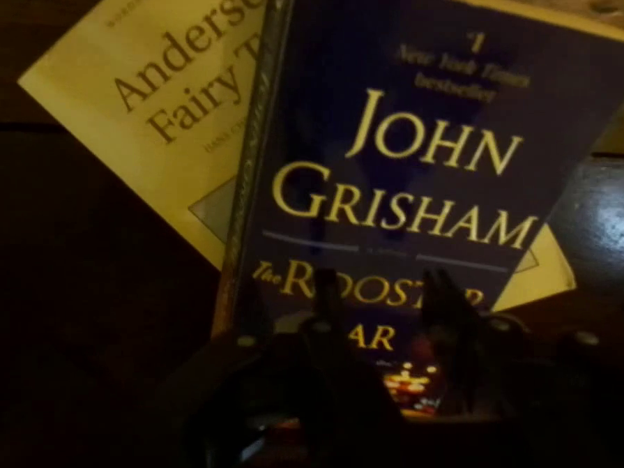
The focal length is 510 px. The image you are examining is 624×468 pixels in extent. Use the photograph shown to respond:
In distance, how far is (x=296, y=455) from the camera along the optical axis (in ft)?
1.142

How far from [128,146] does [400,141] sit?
104 mm

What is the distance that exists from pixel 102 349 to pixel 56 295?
0.138ft

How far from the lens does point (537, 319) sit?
28.7 cm

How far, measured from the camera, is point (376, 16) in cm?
14.3

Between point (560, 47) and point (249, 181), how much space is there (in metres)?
0.101

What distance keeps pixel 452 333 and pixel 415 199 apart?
4.9 centimetres

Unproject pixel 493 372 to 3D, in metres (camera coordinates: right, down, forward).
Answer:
(0.037, 0.028, 0.106)

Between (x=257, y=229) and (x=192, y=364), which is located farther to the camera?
(x=257, y=229)

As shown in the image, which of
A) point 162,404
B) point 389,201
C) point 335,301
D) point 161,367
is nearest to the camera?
point 162,404

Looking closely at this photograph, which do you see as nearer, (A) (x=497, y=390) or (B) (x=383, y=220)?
(A) (x=497, y=390)

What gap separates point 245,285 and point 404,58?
0.095 m

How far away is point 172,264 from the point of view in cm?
25.2

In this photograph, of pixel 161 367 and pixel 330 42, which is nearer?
pixel 330 42

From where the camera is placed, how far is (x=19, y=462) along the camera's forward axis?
0.222m

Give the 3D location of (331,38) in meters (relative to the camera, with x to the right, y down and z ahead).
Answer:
(0.005, -0.055, 0.146)

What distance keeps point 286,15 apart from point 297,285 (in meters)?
0.093

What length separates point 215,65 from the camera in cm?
18.0

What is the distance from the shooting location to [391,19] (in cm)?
14.4

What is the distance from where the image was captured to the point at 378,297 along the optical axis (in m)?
0.196

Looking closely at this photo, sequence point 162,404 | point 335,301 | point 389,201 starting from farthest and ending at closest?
1. point 389,201
2. point 335,301
3. point 162,404

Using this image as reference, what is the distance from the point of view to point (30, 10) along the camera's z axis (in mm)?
187

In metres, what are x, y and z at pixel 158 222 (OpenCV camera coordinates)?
(-0.072, -0.005, 0.238)
